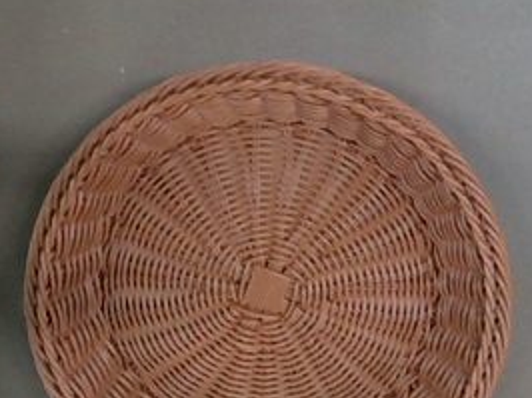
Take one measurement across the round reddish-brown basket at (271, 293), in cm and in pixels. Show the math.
Actual size ≈ 28.7 cm
Edge pixels: (27, 295), (509, 295)
Apparent size = 509 − 27 = 482 px
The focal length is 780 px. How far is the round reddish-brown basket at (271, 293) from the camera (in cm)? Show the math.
Depth = focal length × actual size ÷ apparent size = 780 × 28.7 ÷ 482 = 46.4 cm
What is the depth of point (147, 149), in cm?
47.7
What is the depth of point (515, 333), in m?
0.52
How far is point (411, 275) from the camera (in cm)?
50.0
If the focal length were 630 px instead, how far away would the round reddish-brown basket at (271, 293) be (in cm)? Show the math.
Depth = focal length × actual size ÷ apparent size = 630 × 28.7 ÷ 482 = 37.5 cm
